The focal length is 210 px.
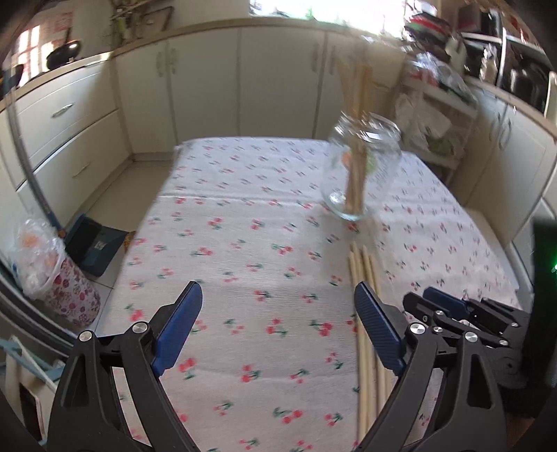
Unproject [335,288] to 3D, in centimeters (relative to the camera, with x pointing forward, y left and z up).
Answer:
(18.6, -5.4, -5.7)

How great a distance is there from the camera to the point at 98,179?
853mm

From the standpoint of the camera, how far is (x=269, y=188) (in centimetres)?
28.7

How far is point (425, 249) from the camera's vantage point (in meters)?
0.224

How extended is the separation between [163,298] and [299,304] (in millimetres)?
119

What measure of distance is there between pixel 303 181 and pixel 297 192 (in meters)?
0.031

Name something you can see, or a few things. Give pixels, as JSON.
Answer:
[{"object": "lined bin", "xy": [59, 278]}, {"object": "dark blue box", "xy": [94, 243]}]

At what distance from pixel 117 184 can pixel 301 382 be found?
133.1cm

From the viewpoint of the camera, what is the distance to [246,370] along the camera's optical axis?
5.08 inches

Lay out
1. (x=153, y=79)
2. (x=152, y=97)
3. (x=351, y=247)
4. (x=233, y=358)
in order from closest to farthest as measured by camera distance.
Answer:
(x=233, y=358) → (x=351, y=247) → (x=153, y=79) → (x=152, y=97)

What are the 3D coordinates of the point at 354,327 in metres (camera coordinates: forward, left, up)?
(0.158, -0.065, -0.085)

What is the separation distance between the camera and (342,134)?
200 millimetres

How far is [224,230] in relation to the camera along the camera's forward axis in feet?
0.746

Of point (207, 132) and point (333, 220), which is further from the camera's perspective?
point (207, 132)

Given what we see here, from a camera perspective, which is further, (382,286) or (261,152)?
(261,152)

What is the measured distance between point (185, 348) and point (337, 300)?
13.4cm

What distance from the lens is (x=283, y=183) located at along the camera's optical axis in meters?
0.299

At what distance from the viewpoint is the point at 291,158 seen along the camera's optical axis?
1.161 feet
